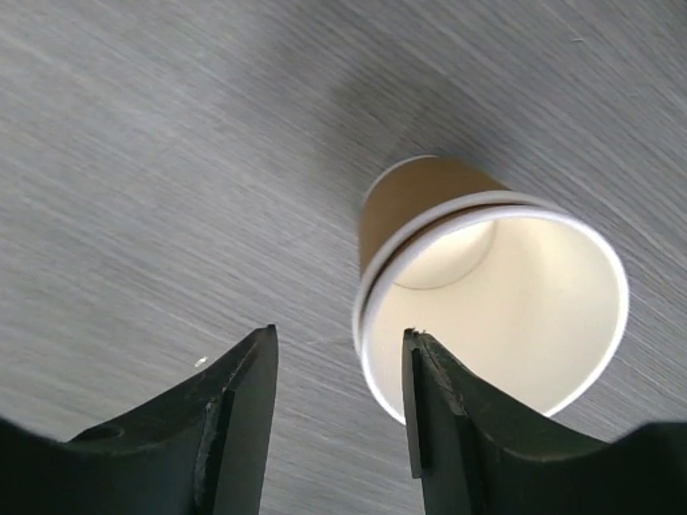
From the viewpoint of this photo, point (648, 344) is 0.309 meters away.
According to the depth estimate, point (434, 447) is 0.100 meters from the camera.
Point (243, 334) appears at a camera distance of 0.278 meters.
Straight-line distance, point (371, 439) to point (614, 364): 0.156 meters.
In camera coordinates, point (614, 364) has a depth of 0.314 meters.
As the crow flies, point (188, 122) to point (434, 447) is 0.180 meters.
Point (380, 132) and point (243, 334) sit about 0.126 meters from each other.
